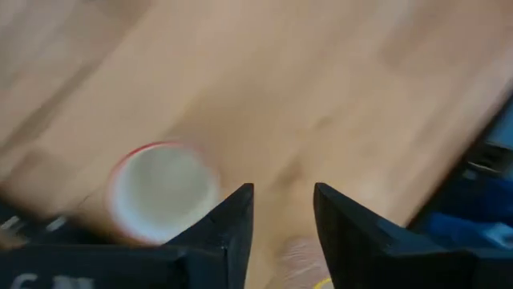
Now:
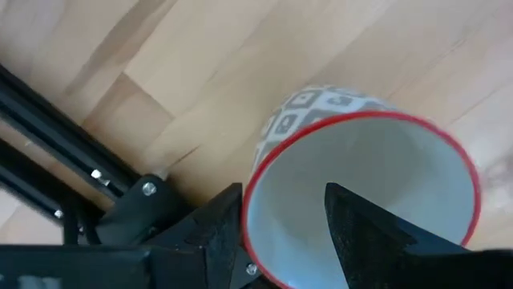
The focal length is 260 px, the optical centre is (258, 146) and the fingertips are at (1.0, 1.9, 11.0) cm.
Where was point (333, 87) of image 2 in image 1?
[176, 143]
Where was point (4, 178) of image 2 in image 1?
out of view
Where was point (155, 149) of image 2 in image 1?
[59, 199]
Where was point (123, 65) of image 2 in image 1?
[35, 140]
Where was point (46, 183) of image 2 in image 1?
out of view
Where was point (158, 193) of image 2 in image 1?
[62, 227]
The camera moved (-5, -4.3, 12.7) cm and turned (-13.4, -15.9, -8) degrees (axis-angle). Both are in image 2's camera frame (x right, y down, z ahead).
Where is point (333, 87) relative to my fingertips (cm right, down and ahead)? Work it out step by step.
Same point in image 1: (176, 143)
Lens distortion: small
Without the rotation = (176, 143) rotated by (13.4, 15.9, 8) degrees = (255, 76)
Parallax in x = 255 - 333 = -78 px
Pixels from centre = 255 - 258 = -3 px
Depth = (focal length × move right - pixels from centre × move ahead) / parallax = (260 × (-5) - (-3) × 12.7) / (-78) = (-1300 - (-38.1)) / (-78) = -1261.9 / (-78) = 16.2 cm
Right of the camera = (x - centre x) × depth / focal length = (333 - 258) × 16.2 / 260 = 4.7 cm
Down from the camera = (y - centre y) × depth / focal length = (87 - 146) × 16.2 / 260 = -3.7 cm
From the fingertips = (right, down, depth) - fingertips = (4.7, -3.7, 16.2) - (1.0, 1.9, 11.0) = (3.7, -5.6, 5.2) cm
Between the fingers? no
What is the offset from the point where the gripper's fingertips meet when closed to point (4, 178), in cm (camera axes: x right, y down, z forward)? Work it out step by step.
Same point in image 1: out of view, so can't triangulate
Estimated depth ≈ 19.2 cm
Right of the camera ≈ -19.0 cm
Down from the camera ≈ 2.4 cm
From the fingertips = (right, down, depth) - fingertips = (-19.0, 2.4, 19.2) - (1.0, 1.9, 11.0) = (-20.0, 0.5, 8.2) cm
Between the fingers? no
